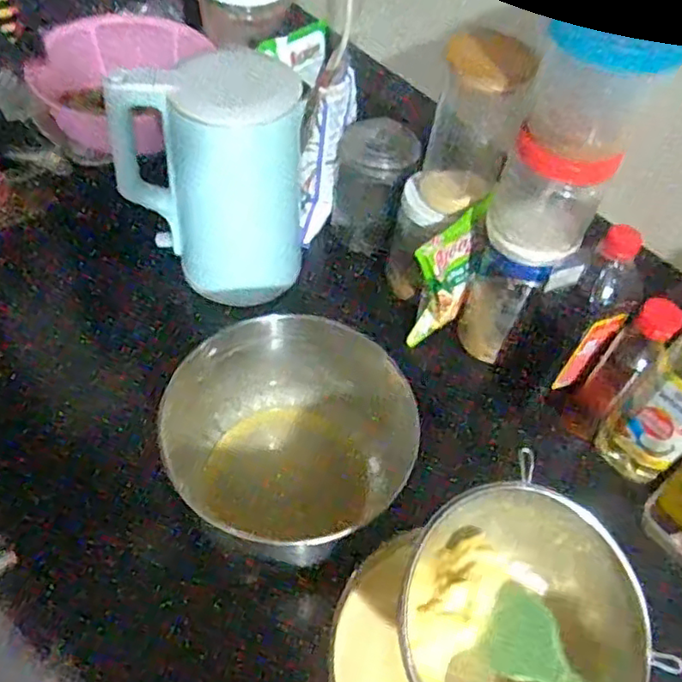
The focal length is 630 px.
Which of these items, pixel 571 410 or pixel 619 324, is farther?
pixel 571 410

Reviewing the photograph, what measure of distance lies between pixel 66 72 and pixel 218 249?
0.358m

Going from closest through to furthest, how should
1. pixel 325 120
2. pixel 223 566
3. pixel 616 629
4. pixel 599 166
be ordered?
pixel 616 629 < pixel 599 166 < pixel 223 566 < pixel 325 120

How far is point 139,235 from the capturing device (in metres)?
0.788

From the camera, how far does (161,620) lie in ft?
2.038

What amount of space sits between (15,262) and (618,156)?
0.710m

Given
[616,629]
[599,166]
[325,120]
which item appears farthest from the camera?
[325,120]

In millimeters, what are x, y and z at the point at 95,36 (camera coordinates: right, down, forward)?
(-328, -407, 838)

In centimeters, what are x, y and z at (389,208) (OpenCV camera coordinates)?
(5.9, -16.1, 76.4)

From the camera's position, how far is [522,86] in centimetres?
56.5

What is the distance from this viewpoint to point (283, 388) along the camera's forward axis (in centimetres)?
67.2

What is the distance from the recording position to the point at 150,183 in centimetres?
71.4

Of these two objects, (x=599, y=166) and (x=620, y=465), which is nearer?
(x=599, y=166)

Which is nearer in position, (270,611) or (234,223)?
(270,611)

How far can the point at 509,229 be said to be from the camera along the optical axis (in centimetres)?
62.7

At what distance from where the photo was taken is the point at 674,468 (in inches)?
24.50

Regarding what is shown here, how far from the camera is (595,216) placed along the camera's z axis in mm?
591

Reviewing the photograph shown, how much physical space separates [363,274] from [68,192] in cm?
38.5

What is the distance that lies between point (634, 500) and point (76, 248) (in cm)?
71.9

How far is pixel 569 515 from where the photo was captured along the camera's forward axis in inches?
18.37

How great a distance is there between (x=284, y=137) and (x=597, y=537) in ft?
1.516

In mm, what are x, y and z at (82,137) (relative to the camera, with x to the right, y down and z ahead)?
(-316, -249, 767)

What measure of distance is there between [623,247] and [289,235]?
1.225 ft
